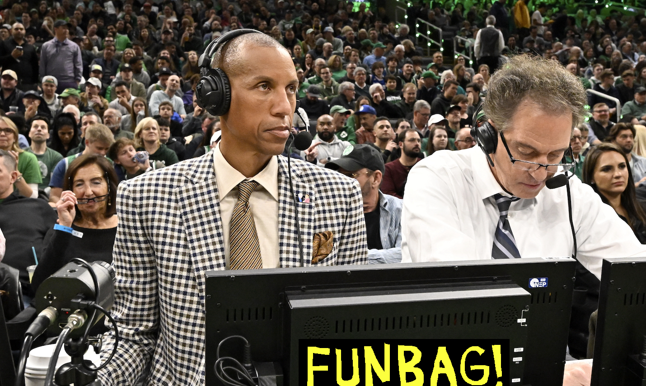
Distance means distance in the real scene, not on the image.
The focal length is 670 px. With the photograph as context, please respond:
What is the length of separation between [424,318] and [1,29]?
30.4 feet

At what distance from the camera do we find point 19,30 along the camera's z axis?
8.61 meters

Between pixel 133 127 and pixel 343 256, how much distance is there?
6035 mm

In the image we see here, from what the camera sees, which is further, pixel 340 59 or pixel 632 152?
pixel 340 59

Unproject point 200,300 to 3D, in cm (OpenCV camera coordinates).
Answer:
(-30, 26, 163)

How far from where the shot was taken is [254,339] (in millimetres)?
1020

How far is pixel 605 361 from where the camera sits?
3.75 feet

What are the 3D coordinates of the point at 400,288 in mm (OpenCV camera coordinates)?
(118, 146, 1027)

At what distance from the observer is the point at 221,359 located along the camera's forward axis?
1.00m

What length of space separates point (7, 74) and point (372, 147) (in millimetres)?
5142

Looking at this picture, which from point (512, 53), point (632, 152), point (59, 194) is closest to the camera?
point (512, 53)

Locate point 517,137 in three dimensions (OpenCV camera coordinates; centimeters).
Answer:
(51, -15, 176)

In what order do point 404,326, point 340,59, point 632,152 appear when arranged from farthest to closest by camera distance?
point 340,59
point 632,152
point 404,326

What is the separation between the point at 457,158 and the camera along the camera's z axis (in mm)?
1929

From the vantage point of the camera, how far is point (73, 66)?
8.70 metres

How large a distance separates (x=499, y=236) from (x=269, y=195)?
2.18ft

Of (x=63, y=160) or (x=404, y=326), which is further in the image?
(x=63, y=160)

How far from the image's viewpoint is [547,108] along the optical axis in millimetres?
1729

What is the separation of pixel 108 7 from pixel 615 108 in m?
9.52

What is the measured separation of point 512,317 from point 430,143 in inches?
203

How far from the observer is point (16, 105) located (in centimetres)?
756

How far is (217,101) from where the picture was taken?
167cm

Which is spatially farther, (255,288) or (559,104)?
(559,104)
